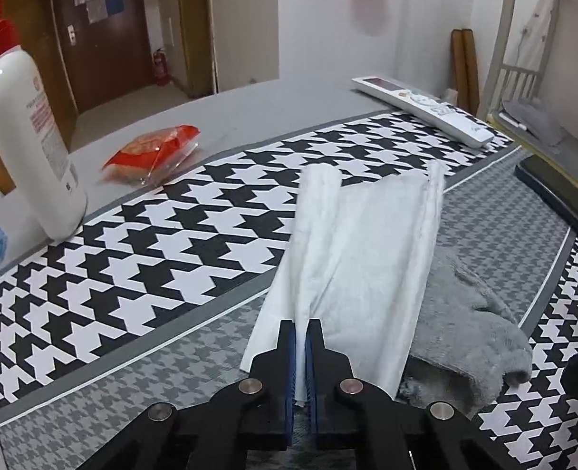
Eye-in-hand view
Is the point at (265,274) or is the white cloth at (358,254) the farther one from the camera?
the point at (265,274)

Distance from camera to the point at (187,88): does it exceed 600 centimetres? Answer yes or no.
no

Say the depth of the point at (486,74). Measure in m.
approximately 1.556 metres

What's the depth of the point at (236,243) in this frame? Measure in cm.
approximately 16.8 centimetres

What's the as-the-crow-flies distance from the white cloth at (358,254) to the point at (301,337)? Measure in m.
approximately 0.043 metres

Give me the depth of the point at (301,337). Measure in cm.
approximately 10.4 centimetres

